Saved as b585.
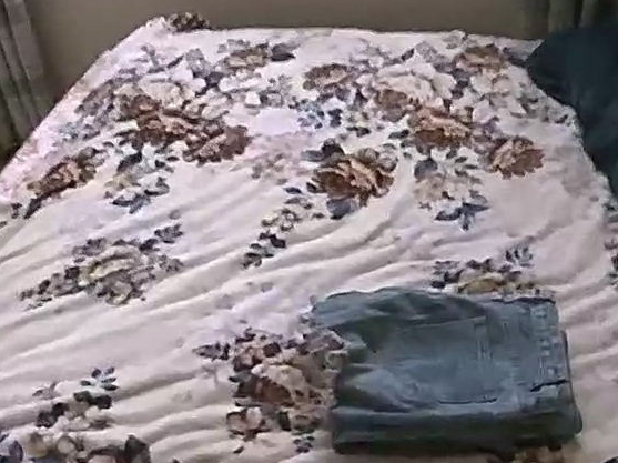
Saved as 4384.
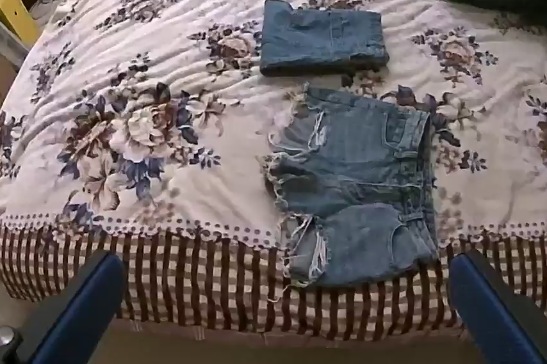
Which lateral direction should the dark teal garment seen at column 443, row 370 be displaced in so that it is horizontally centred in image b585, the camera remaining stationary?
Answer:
left
